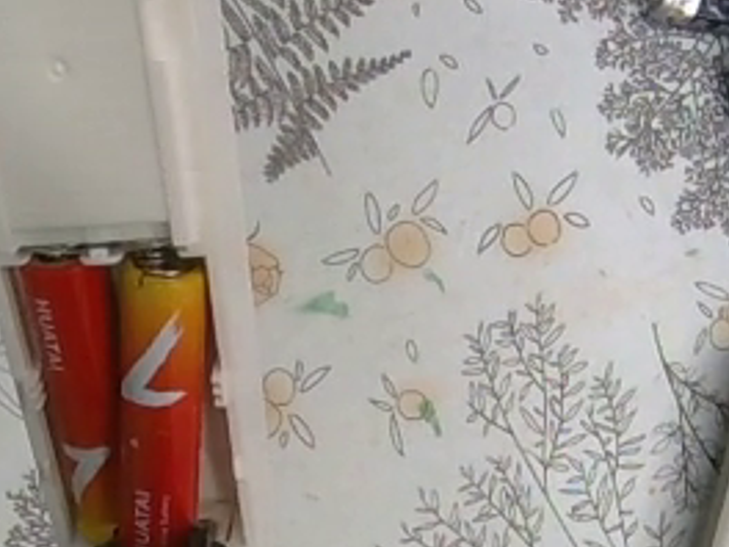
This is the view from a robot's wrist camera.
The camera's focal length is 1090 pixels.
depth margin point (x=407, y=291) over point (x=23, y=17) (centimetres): 19.5
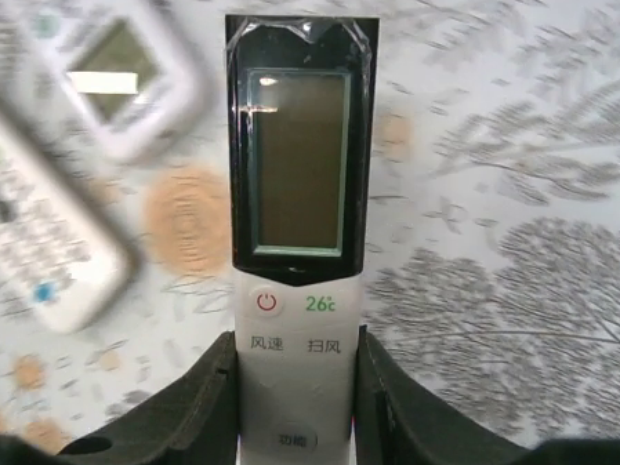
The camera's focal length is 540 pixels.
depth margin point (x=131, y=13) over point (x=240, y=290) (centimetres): 7.5
